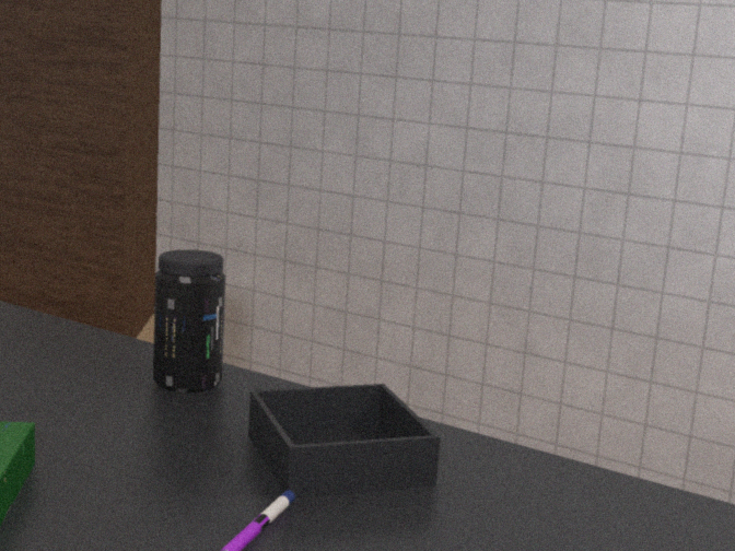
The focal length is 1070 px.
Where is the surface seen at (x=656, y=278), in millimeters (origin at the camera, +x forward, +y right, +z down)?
(1266, 344, 3)

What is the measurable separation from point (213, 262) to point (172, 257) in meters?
0.044

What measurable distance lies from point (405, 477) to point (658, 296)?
1.661 feet

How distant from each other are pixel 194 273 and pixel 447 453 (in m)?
0.309

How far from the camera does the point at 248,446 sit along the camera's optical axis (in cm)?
97.0

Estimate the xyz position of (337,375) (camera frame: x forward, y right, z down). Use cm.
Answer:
(154.3, -4.3, 14.4)

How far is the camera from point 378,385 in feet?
3.355

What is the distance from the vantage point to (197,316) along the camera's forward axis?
107.6 cm

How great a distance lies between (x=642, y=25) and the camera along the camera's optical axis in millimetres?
1229

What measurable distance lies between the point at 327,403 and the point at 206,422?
0.388ft

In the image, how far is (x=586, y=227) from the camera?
1303 millimetres

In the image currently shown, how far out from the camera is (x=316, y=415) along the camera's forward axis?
1.008m

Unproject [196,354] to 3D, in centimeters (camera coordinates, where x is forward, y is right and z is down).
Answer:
(108.5, -17.3, 8.0)

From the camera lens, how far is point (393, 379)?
1.492 metres

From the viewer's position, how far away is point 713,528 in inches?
33.99

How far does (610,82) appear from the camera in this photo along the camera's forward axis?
125.9 cm

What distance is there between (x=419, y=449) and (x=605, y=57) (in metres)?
0.591
